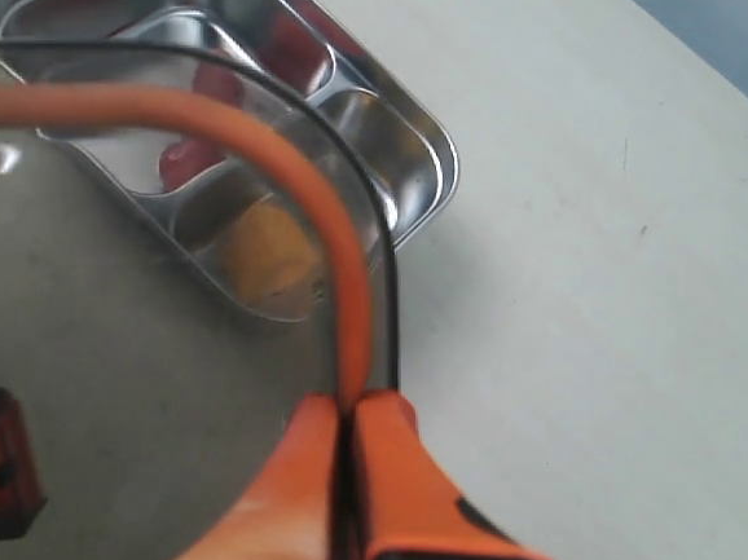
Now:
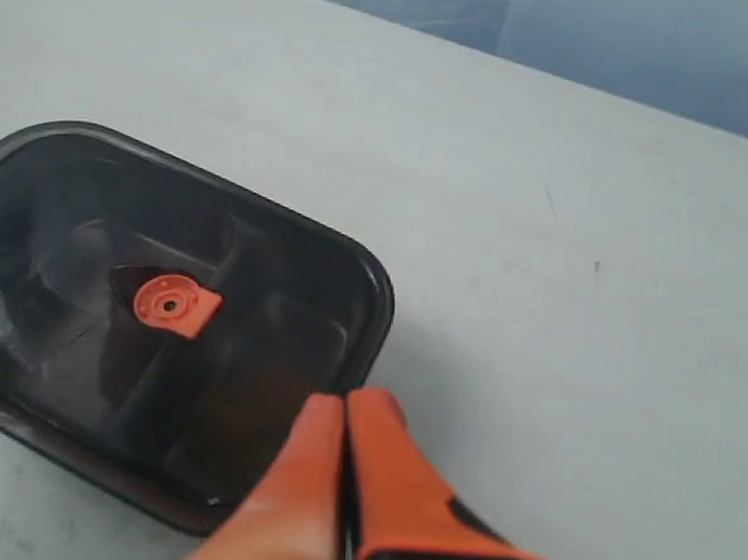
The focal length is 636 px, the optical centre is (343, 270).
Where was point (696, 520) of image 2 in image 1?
[643, 472]
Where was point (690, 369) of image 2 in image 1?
[689, 349]
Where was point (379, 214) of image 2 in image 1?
[462, 107]
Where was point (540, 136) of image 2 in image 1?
[638, 90]
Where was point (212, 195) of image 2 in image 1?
[322, 25]
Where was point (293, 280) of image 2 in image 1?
[366, 136]
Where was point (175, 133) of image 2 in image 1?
out of view
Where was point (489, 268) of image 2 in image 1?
[545, 196]
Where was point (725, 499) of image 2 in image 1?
[674, 465]
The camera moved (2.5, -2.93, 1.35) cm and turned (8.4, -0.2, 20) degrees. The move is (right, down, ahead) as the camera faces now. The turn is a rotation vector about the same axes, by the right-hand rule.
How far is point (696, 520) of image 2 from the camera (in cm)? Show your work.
Same point in image 1: (643, 472)
Lens distortion: small
Corrected for the turn = (643, 472) rotated by (-8.4, 0.2, -20) degrees = (730, 455)
Shift in y = 455 - 520 = -65 px
Pixels from centre = 455 - 270 = 185 px
Depth = (focal length · move down - pixels from centre · move ahead) / shift = (636 · (-2.93) - 185 · 1.35) / (-65) = (-1863.48 - 249.75) / (-65) = -2113.23 / (-65) = 32.5 cm
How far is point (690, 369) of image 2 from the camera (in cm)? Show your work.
Same point in image 1: (689, 349)
Lens distortion: small
Corrected for the turn = (689, 349) rotated by (-8.4, 0.2, -20) degrees = (720, 317)
Shift in y = 317 - 369 = -52 px
Pixels from centre = 317 - 270 = 47 px
Depth = (focal length · move down - pixels from centre · move ahead) / shift = (636 · (-2.93) - 47 · 1.35) / (-52) = (-1863.48 - 63.45) / (-52) = -1926.93 / (-52) = 37.1 cm
